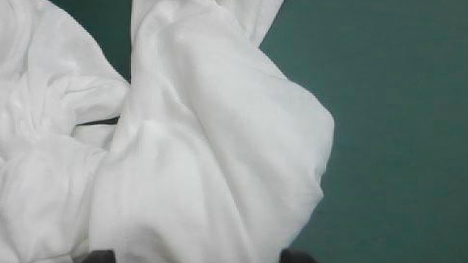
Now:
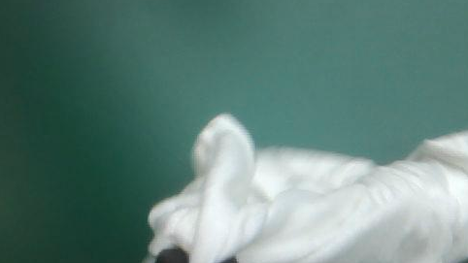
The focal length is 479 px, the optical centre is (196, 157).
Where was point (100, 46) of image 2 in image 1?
out of view
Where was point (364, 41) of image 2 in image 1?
out of view
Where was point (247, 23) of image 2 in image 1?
out of view
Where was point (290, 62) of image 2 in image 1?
out of view
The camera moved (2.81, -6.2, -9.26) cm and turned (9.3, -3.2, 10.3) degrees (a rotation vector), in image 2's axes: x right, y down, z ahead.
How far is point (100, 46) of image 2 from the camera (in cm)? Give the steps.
Same point in image 1: out of view, so can't triangulate
Depth ≈ 45.3 cm
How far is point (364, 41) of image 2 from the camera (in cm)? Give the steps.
Same point in image 1: out of view, so can't triangulate
Depth ≈ 41.7 cm
